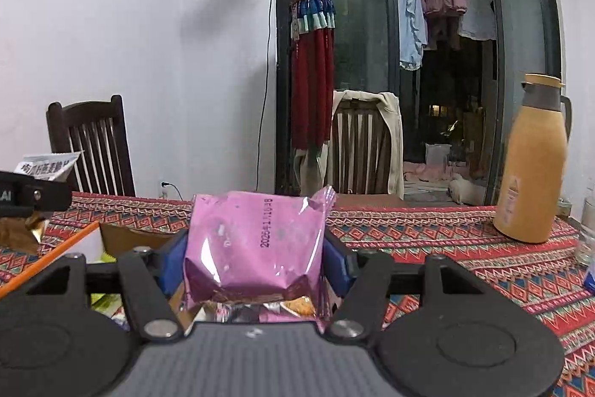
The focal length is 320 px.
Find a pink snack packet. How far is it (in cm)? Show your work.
Position in the image: (253, 248)
Endpoints: (187, 248), (321, 246)
Span in pixels = √((321 - 187)² + (248 - 246)²) = 134 px
Physical span ≈ 5.4 cm
Distance = focal length · physical span / span in pixels = 320 · 5.4 / 134 = 12.9 cm
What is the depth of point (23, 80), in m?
0.683
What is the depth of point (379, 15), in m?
1.792
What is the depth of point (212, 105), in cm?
190.7
